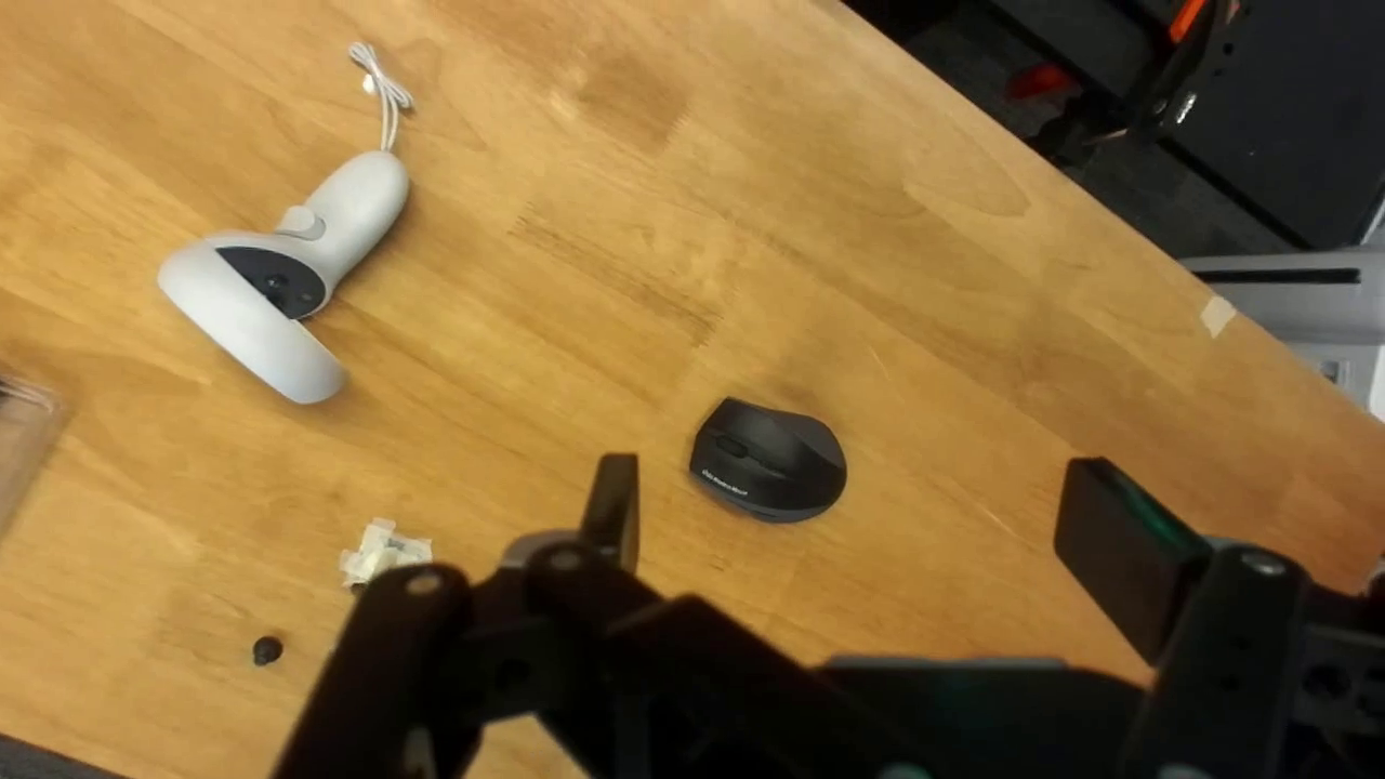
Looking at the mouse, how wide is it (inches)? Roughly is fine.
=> 3 inches
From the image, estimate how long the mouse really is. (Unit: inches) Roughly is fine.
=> 4 inches
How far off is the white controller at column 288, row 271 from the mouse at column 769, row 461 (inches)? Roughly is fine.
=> 11 inches
